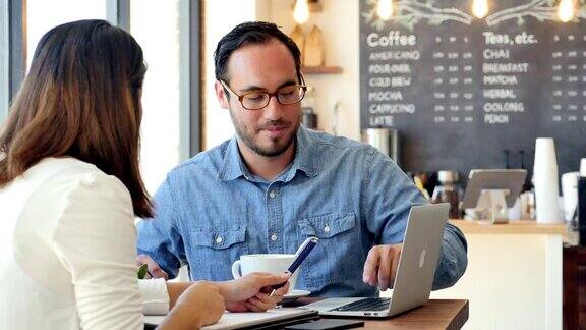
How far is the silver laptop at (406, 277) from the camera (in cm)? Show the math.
Endpoints: (323, 315), (447, 202)
Real size: about 31.1 cm
Size in pixels = sqrt((447 - 323)^2 + (315 - 202)^2) = 168 px
Focal length: about 1000 px
Distance = focal length * real size / size in pixels = 1000 * 31.1 / 168 = 185.1 cm
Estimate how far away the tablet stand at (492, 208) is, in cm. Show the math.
Endpoints: (474, 208), (508, 208)
Real size: about 16.1 cm
Size in pixels = 508 - 474 = 34 px
Distance = focal length * real size / size in pixels = 1000 * 16.1 / 34 = 473.5 cm
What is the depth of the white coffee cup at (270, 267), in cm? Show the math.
Endpoints: (233, 262), (296, 280)
Real size: about 12.3 cm
Size in pixels = sqrt((296 - 233)^2 + (280 - 262)^2) = 66 px
Distance = focal length * real size / size in pixels = 1000 * 12.3 / 66 = 186.4 cm
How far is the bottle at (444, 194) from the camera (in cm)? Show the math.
Endpoints: (449, 170), (451, 218)
Real size: about 25.4 cm
Size in pixels = sqrt((451 - 449)^2 + (218 - 170)^2) = 48 px
Distance = focal length * real size / size in pixels = 1000 * 25.4 / 48 = 529.2 cm
